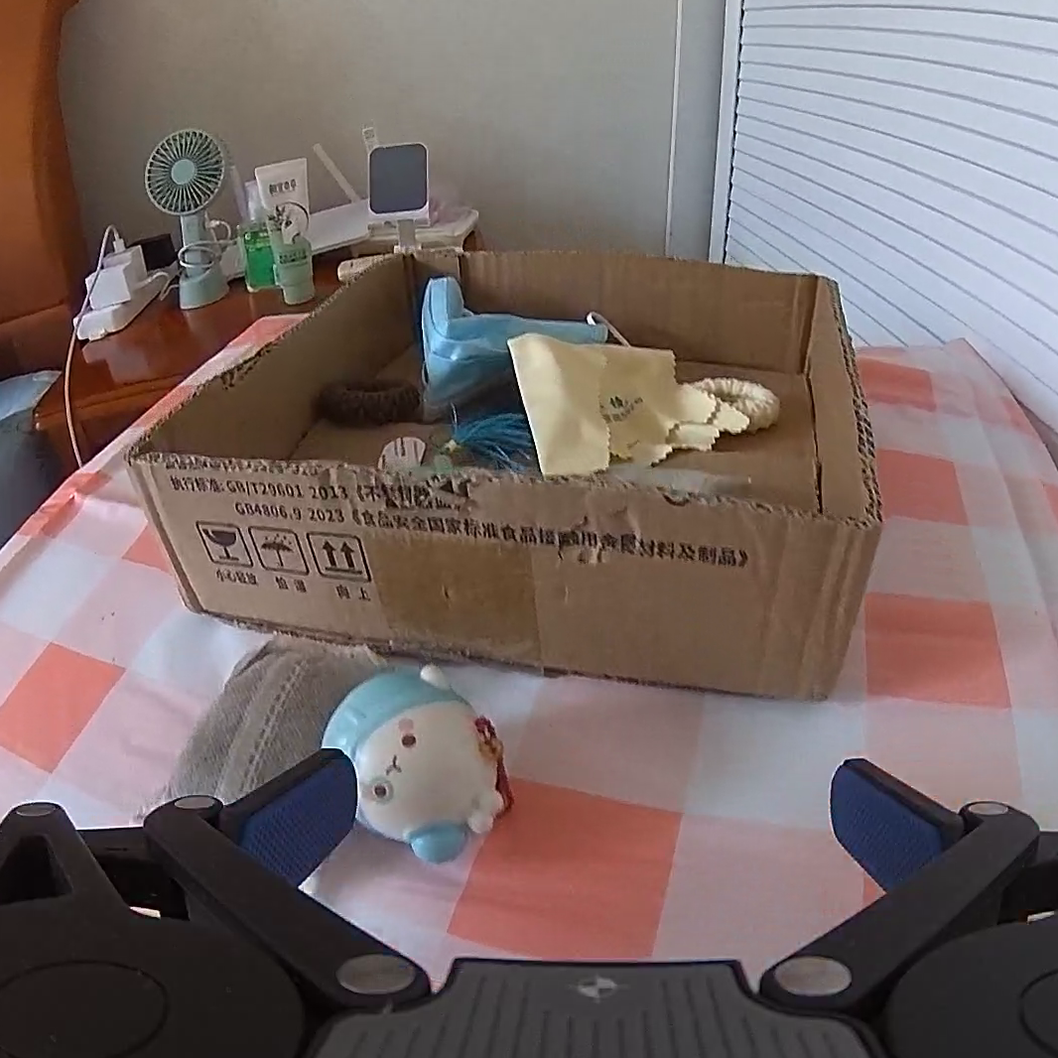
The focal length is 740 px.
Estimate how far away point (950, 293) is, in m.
0.500
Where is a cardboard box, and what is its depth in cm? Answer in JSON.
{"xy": [282, 529], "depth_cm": 22.9}
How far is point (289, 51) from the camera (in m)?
0.703
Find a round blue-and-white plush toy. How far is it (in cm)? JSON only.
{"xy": [431, 761], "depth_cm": 18.3}
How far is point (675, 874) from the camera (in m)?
0.199
